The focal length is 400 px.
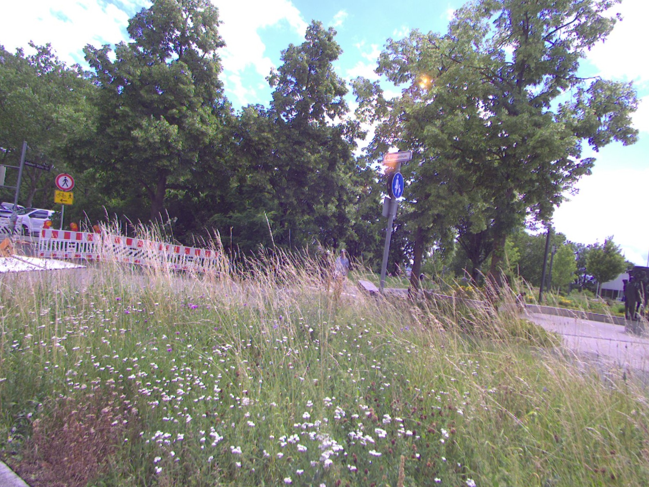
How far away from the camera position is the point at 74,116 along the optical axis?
1875 cm

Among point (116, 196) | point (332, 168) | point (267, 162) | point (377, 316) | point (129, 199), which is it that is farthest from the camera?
point (129, 199)

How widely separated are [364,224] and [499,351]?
3300cm

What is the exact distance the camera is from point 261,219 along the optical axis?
15.7 m

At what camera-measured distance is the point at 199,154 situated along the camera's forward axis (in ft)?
56.9

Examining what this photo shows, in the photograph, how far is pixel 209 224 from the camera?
17144mm

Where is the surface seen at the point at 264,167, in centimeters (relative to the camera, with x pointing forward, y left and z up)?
(1802, 269, 326)

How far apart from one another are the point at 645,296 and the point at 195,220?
23279 mm

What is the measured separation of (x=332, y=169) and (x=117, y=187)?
1125 centimetres

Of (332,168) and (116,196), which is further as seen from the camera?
(116,196)

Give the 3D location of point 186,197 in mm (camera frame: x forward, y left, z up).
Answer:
(19448, 6623, 2117)

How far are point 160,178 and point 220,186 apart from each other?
3.25 meters

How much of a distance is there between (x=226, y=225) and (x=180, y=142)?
17.8 feet

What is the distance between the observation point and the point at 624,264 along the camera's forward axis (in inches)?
1207

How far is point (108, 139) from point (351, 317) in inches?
650

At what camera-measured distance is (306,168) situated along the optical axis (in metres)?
18.3

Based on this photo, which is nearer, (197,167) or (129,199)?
(197,167)

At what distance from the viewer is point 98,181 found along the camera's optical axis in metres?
21.0

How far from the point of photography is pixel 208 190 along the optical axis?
1719cm

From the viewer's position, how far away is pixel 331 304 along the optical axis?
5.43 meters

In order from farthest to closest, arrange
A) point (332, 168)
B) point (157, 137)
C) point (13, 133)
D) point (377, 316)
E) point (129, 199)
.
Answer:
1. point (13, 133)
2. point (129, 199)
3. point (332, 168)
4. point (157, 137)
5. point (377, 316)

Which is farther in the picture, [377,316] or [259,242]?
[259,242]

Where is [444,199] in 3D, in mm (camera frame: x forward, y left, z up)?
(10289, -3084, 1099)
